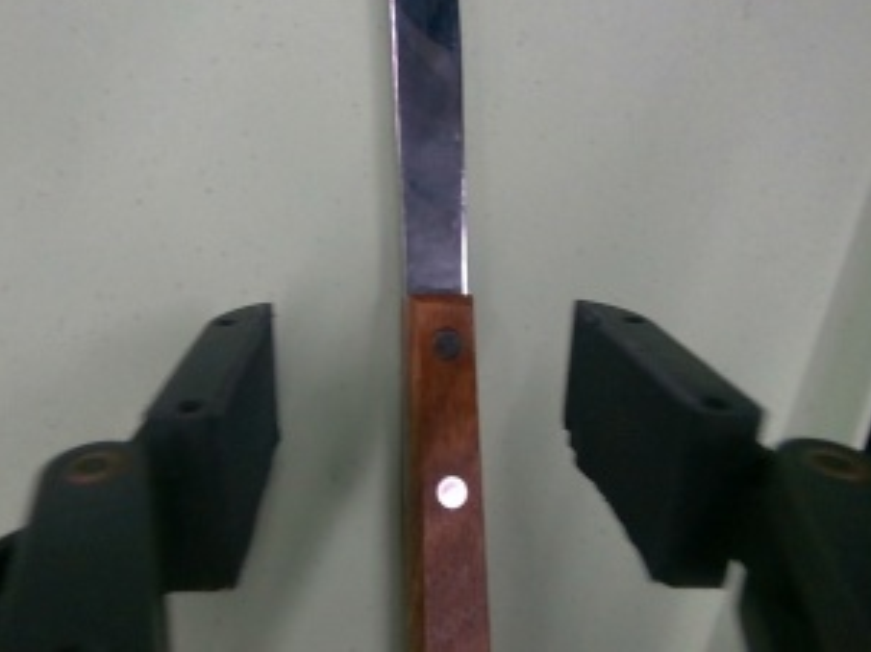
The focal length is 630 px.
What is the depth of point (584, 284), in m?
0.144
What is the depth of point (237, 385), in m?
0.076
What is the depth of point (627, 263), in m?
0.147
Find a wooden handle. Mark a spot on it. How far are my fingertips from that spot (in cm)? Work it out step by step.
Where the fingertips would meet: pixel (428, 347), depth ≈ 11.4 cm
Wooden handle: pixel (445, 514), depth ≈ 9.8 cm
Ahead = object depth - fingertip depth = 9.8 - 11.4 = -1.6 cm
Right of the fingertips ≈ 0.1 cm
Down from the fingertips ≈ 2.5 cm
Straight-line distance = √(ahead² + right² + down²) = √((-1.6)² + 0.1² + 2.5²) = 3.0 cm
